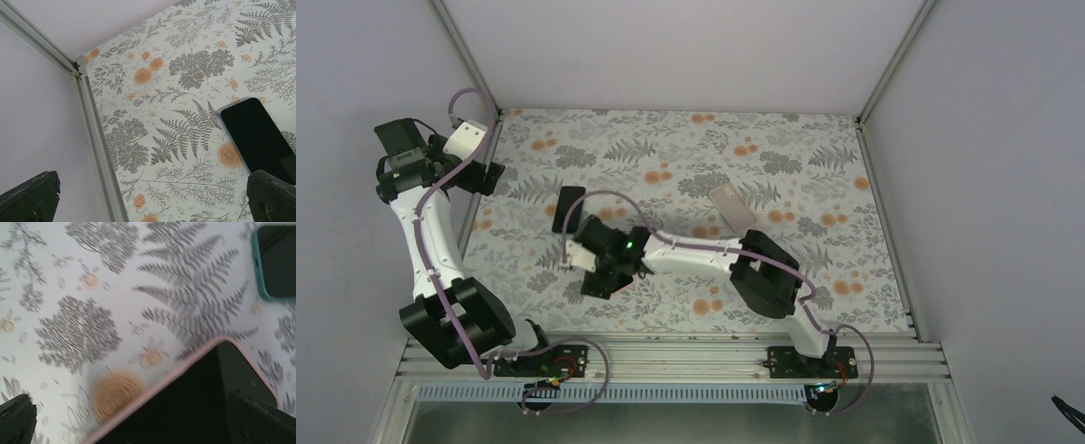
How far do I need to slide sideways to line up with the pink case near (196, 406)?
[a] 5 cm to the right
[b] 5 cm to the left
[a]
How far forward, along the gripper's axis, is the pink case near (196, 406) from the tips of the jaws?
[a] 7 cm
[b] 4 cm
[b]
